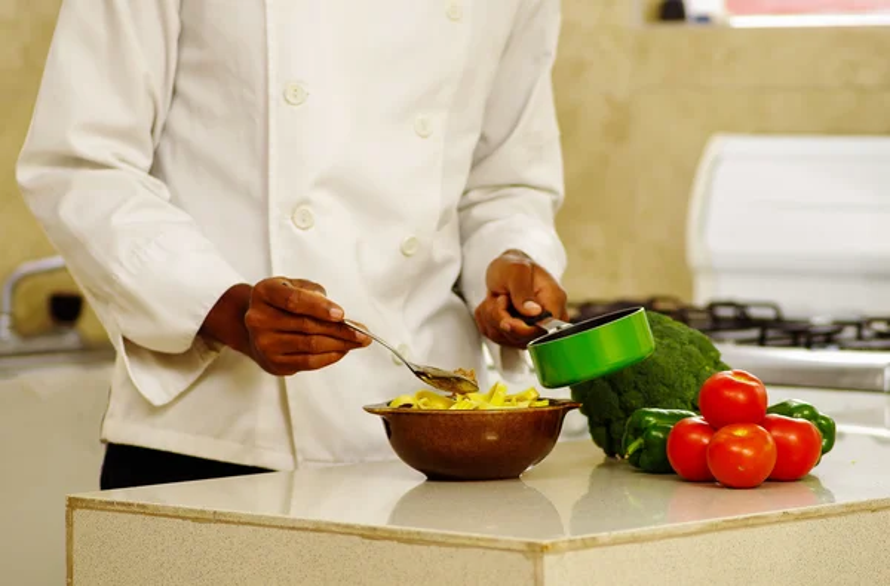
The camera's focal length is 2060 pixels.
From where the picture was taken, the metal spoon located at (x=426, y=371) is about 74.3 inches away.
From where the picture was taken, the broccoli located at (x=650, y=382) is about 78.5 inches away.
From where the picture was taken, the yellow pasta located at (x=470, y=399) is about 72.4 inches away.
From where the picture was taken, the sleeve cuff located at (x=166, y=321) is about 78.0 inches away.
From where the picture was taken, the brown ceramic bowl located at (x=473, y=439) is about 70.4 inches away.
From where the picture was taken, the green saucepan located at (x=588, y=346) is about 72.2 inches away.
